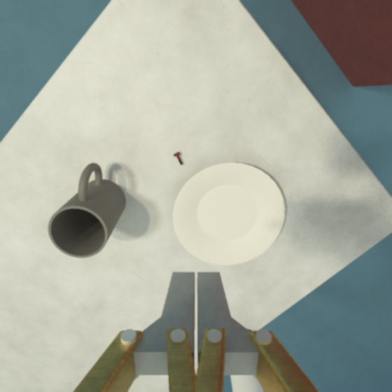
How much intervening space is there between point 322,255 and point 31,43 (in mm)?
1055

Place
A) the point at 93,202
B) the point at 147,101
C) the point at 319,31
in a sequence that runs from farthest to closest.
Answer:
the point at 319,31, the point at 147,101, the point at 93,202

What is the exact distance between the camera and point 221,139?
389 mm

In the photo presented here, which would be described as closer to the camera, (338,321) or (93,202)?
(93,202)

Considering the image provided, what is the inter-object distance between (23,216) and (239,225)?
333 millimetres

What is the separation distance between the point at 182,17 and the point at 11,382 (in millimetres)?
711

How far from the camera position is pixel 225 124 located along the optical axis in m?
0.382

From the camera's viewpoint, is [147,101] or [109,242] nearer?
[147,101]

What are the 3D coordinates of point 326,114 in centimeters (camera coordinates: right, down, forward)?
(18.2, -11.3, 38.2)

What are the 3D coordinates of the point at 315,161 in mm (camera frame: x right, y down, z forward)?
(176, -51, 405)

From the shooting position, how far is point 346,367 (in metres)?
1.469

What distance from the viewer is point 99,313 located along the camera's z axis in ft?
1.602

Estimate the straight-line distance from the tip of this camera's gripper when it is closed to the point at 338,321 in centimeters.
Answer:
153.8

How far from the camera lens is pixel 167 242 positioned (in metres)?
0.444

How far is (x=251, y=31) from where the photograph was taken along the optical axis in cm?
34.4

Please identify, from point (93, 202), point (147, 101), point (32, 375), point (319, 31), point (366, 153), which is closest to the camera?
point (93, 202)

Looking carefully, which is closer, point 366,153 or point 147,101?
point 147,101

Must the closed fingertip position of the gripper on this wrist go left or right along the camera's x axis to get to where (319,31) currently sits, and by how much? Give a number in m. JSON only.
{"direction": "right", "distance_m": 0.397}

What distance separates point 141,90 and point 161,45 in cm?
6.1

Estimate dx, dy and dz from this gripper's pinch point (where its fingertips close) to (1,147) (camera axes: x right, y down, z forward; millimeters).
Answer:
(-271, -105, 264)

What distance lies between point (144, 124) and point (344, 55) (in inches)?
31.93

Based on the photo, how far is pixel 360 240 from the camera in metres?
0.454

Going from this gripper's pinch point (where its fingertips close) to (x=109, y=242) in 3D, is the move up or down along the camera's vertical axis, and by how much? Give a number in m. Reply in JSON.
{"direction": "down", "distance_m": 0.038}

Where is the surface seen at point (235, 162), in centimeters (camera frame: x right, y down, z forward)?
(5.9, -4.9, 40.2)

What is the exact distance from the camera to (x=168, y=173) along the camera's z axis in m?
0.404

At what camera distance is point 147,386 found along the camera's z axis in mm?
557

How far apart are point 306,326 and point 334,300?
0.191 m
